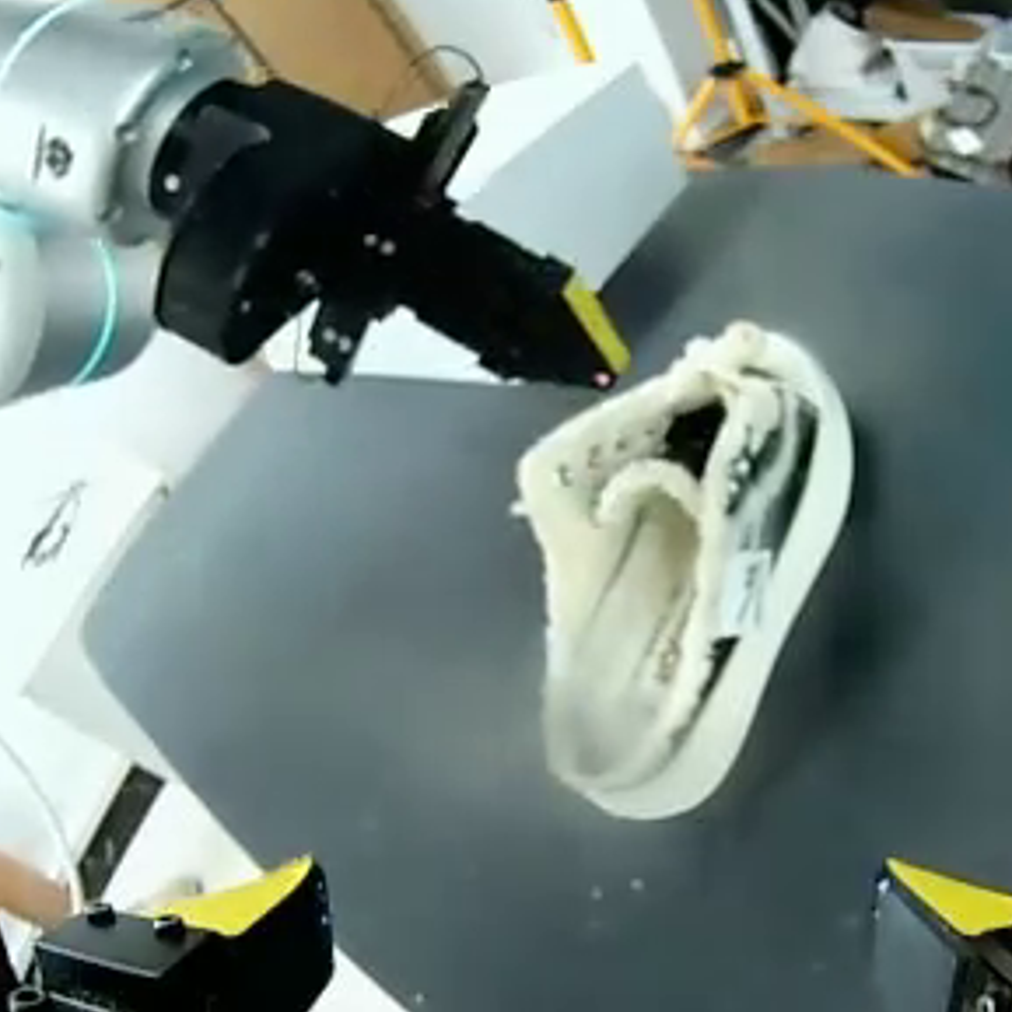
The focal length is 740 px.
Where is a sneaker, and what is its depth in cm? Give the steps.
Pixel: (684, 506)
Opposite edges: (521, 495), (791, 618)
Size in the image = sqrt((791 - 521)^2 + (618 - 495)^2) = 297 px
Actual size ≈ 12.5 cm
Depth = focal length * actual size / size in the image = 740 * 12.5 / 297 = 31.1 cm
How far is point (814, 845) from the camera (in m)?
0.278
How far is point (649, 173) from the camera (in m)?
0.556
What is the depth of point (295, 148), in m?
0.180
